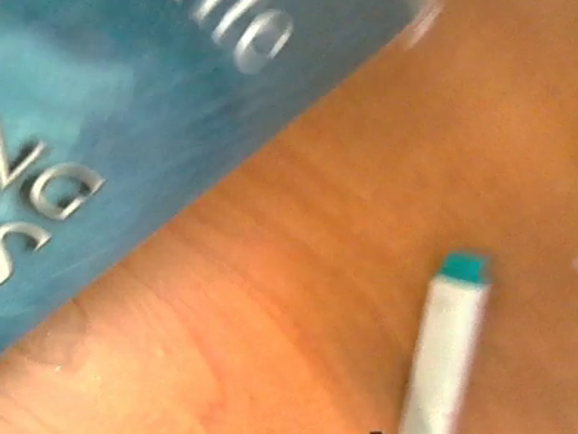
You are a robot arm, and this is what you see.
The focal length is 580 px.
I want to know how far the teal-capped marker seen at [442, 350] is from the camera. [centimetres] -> 14.7cm
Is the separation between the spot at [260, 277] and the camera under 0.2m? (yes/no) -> yes
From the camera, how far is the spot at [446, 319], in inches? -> 5.8in
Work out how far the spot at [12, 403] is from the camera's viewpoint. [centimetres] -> 15.6cm
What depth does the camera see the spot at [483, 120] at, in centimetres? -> 15.5cm
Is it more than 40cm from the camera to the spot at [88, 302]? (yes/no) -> no
